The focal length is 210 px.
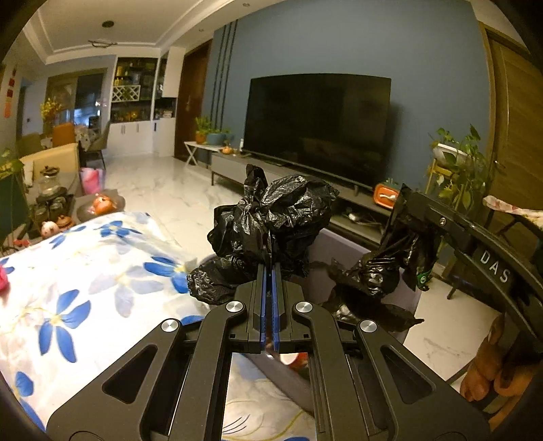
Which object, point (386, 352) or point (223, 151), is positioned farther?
point (223, 151)

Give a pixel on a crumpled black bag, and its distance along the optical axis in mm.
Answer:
(272, 220), 119 mm

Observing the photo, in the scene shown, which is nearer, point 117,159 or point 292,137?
point 292,137

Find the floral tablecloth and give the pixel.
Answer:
(85, 288)

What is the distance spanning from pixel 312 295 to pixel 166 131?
14.886ft

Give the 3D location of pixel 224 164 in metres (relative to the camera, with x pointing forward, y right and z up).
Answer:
(2.076, -0.474, 0.542)

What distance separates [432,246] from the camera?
12.4 centimetres

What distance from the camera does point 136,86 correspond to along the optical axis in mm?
3182

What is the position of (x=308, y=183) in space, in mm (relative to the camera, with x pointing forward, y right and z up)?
(132, 25, 21)

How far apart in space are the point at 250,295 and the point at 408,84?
1.716m

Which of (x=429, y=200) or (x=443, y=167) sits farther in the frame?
(x=443, y=167)

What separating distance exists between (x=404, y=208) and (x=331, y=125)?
4.956 feet

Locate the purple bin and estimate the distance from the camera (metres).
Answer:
[325,250], 0.337 metres

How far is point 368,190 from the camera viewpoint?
1.417m

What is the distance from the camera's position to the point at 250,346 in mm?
65

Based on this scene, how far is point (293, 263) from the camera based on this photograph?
125 millimetres

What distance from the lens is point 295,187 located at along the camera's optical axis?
0.129 m

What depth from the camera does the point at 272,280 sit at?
0.326ft

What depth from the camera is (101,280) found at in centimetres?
17.8

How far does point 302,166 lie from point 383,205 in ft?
2.672
